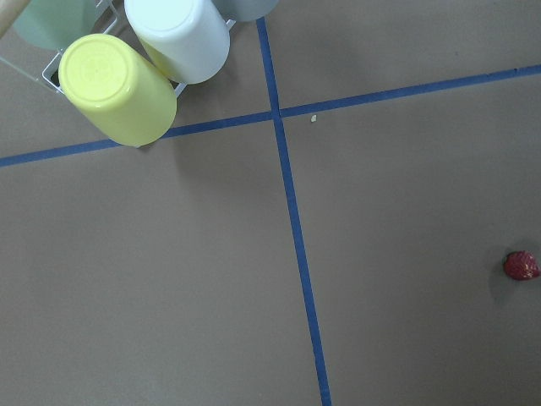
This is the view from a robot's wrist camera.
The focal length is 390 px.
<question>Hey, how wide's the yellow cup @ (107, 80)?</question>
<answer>Approximately 2.4 inches.</answer>
